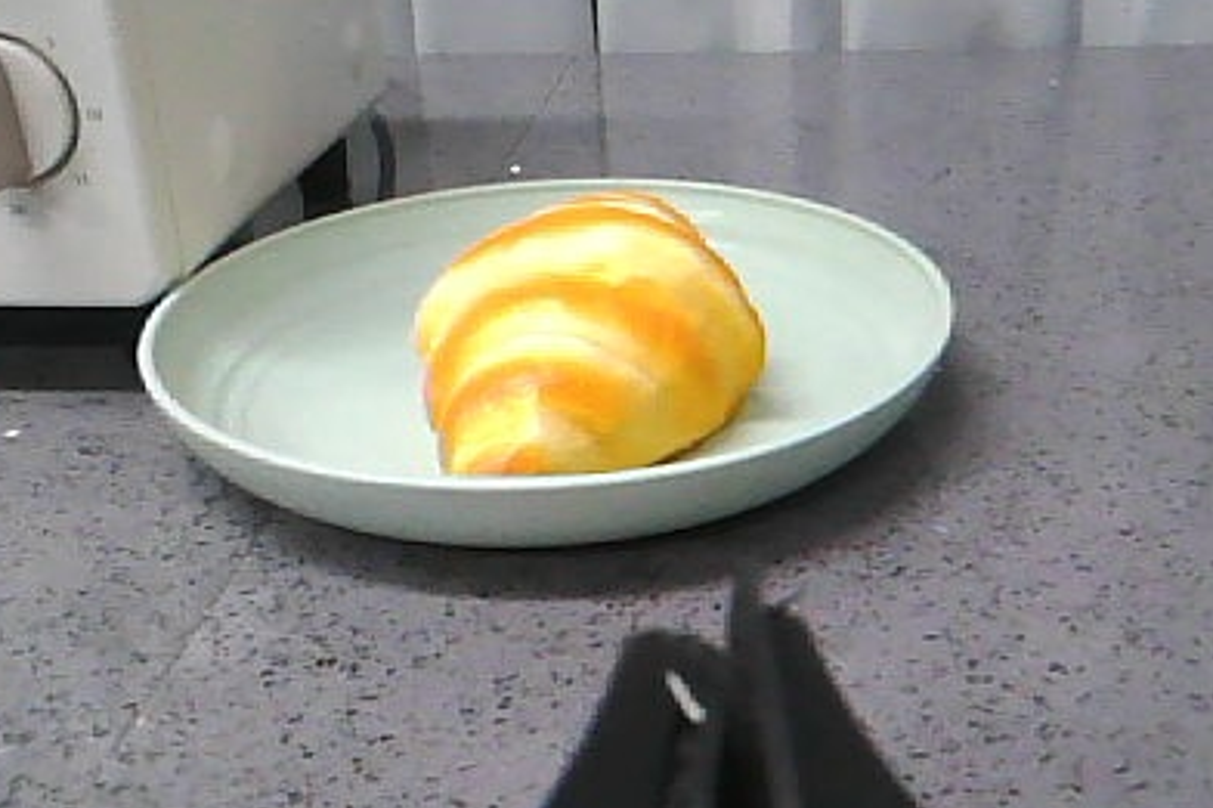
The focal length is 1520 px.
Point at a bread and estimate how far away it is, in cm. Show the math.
Position in the image: (592, 338)
Endpoints: (425, 384), (744, 293)
Apparent size = √((744 − 425)² + (384 − 293)²) = 332 px
Real size ≈ 7.5 cm
Depth = focal length × real size / apparent size = 1520 × 7.5 / 332 = 34.3 cm
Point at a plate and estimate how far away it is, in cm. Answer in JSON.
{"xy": [276, 360], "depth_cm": 39.7}
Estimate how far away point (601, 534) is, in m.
0.307
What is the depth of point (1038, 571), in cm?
30.9
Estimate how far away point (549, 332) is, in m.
0.329
